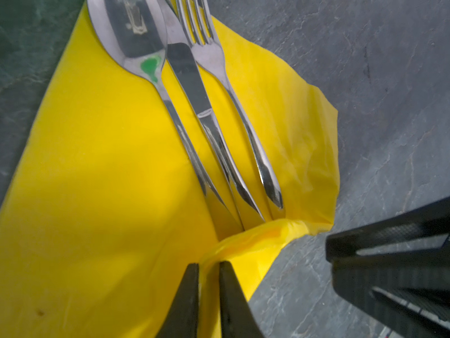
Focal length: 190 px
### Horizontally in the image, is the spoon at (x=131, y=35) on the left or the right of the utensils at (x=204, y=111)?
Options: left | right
left

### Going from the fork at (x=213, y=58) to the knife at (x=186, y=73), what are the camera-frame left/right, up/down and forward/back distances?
Left by 1.6 centimetres, down by 1.2 centimetres, back by 0.7 centimetres

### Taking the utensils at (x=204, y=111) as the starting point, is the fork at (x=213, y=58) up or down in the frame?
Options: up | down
up

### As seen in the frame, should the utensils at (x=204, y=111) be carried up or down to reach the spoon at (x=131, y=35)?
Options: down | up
up

